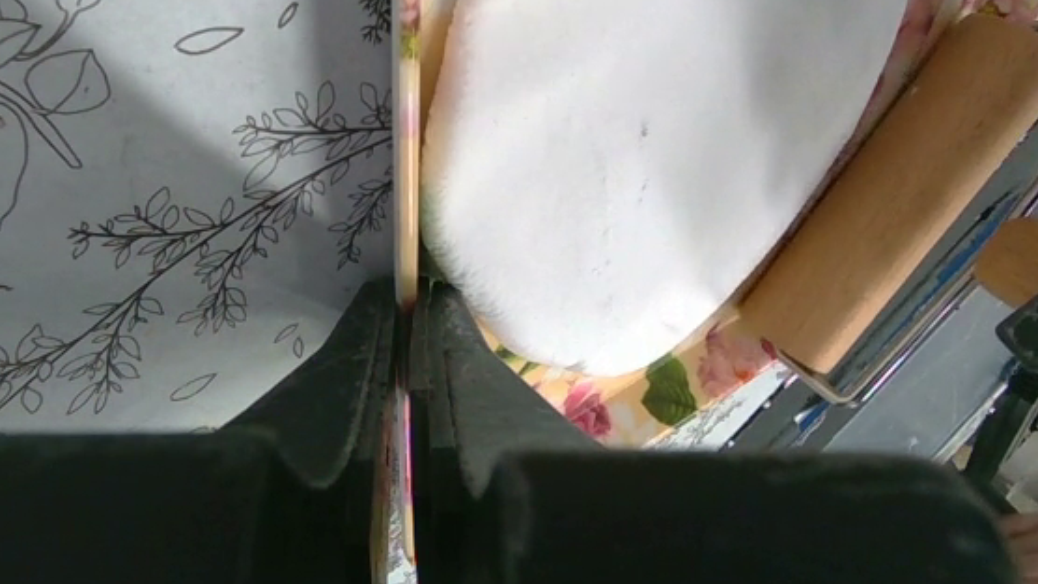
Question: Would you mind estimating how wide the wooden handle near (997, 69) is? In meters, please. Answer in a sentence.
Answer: I'd say 0.030 meters.

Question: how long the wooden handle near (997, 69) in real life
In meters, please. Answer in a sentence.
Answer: I'd put the wooden handle near (997, 69) at 0.108 meters.

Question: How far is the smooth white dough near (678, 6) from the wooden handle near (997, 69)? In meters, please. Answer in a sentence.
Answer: It's about 0.133 meters.

